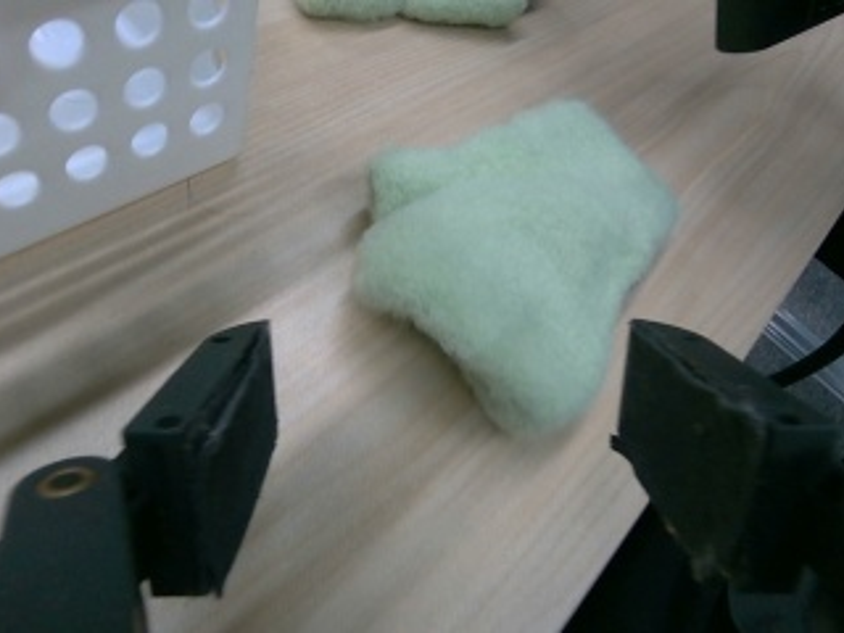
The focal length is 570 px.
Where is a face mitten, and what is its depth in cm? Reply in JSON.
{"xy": [523, 217], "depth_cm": 14.9}
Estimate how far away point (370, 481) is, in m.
0.13
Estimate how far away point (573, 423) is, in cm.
15.4
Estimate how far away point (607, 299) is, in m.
0.15
